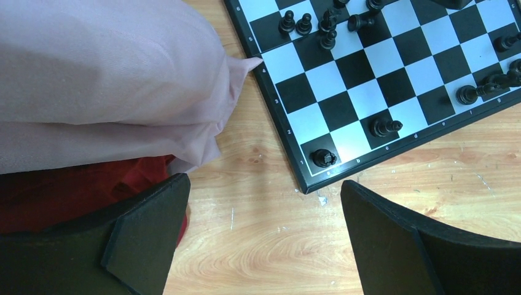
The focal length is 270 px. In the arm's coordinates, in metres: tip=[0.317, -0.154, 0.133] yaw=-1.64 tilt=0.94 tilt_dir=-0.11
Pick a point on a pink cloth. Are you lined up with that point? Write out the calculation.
Pink cloth: at (121, 79)
Going straight down, the gripper lands at: (258, 176)
Offset right in the picture ~ -0.042 m
Offset up in the picture ~ 0.031 m
Picture right, in the arm's axes = (cos(yaw), sin(yaw)) = (cos(-1.64), sin(-1.64)) = (-0.069, -0.998)
Picture up, in the arm's axes = (-sin(yaw), cos(yaw)) = (0.998, -0.069)
Move = offset right * picture right + offset up * picture up = -0.042 * (-0.069, -0.998) + 0.031 * (0.998, -0.069) = (0.034, 0.040) m
Target = tip + move = (0.317, -0.154) + (0.034, 0.040) = (0.351, -0.114) m
Length of the move = sqrt(0.034**2 + 0.040**2) = 0.052 m
Lined up (within 0.02 m)? 0.052 >= 0.02, so no
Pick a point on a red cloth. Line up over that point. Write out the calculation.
Red cloth: at (48, 196)
Going straight down, the gripper lands at: (258, 176)
Offset right in the picture ~ -0.085 m
Offset up in the picture ~ -0.004 m
Picture right, in the arm's axes = (cos(yaw), sin(yaw)) = (cos(-1.64), sin(-1.64)) = (-0.069, -0.998)
Picture up, in the arm's axes = (-sin(yaw), cos(yaw)) = (0.998, -0.069)
Move = offset right * picture right + offset up * picture up = -0.085 * (-0.069, -0.998) + (-0.004) * (0.998, -0.069) = (0.002, 0.085) m
Target = tip + move = (0.317, -0.154) + (0.002, 0.085) = (0.319, -0.069) m
Length of the move = sqrt(0.002**2 + 0.085**2) = 0.085 m
Lined up before the move (within 0.02 m)? 0.085 >= 0.02, so no
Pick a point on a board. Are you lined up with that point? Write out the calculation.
Board: at (395, 69)
Going straight down, the gripper lands at: (258, 176)
Offset right in the picture ~ 0.132 m
Offset up in the picture ~ 0.108 m
Picture right, in the arm's axes = (cos(yaw), sin(yaw)) = (cos(-1.64), sin(-1.64)) = (-0.069, -0.998)
Picture up, in the arm's axes = (-sin(yaw), cos(yaw)) = (0.998, -0.069)
Move = offset right * picture right + offset up * picture up = 0.132 * (-0.069, -0.998) + 0.108 * (0.998, -0.069) = (0.099, -0.139) m
Target = tip + move = (0.317, -0.154) + (0.099, -0.139) = (0.416, -0.293) m
Length of the move = sqrt(0.099**2 + (-0.139)**2) = 0.171 m
Lined up (within 0.02 m)? 0.171 >= 0.02, so no
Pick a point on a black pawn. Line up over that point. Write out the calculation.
Black pawn: at (305, 21)
Going straight down, the gripper lands at: (258, 176)
Offset right in the picture ~ 0.038 m
Offset up in the picture ~ 0.143 m
Picture right, in the arm's axes = (cos(yaw), sin(yaw)) = (cos(-1.64), sin(-1.64)) = (-0.069, -0.998)
Picture up, in the arm's axes = (-sin(yaw), cos(yaw)) = (0.998, -0.069)
Move = offset right * picture right + offset up * picture up = 0.038 * (-0.069, -0.998) + 0.143 * (0.998, -0.069) = (0.140, -0.048) m
Target = tip + move = (0.317, -0.154) + (0.140, -0.048) = (0.457, -0.202) m
Length of the move = sqrt(0.140**2 + (-0.048)**2) = 0.148 m
Lined up before the move (within 0.02 m)? 0.148 >= 0.02, so no
